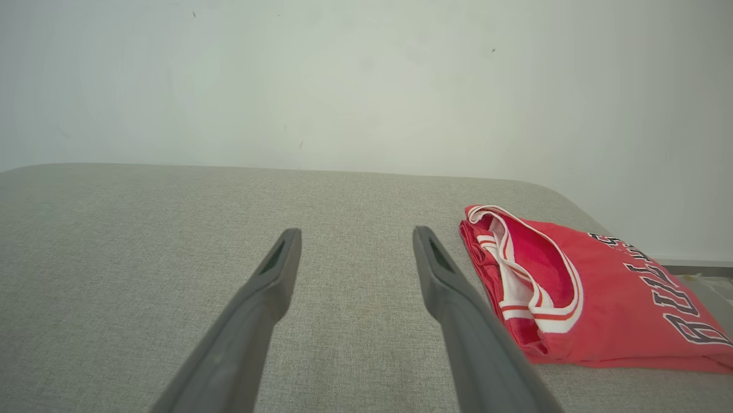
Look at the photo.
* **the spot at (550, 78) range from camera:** 53 cm
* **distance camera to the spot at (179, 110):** 59 cm
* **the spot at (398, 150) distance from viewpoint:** 62 cm
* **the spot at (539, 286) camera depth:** 21 cm
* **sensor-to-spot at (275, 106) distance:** 58 cm
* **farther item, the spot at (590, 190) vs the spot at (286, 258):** the spot at (590, 190)
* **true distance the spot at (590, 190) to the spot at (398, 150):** 46 cm
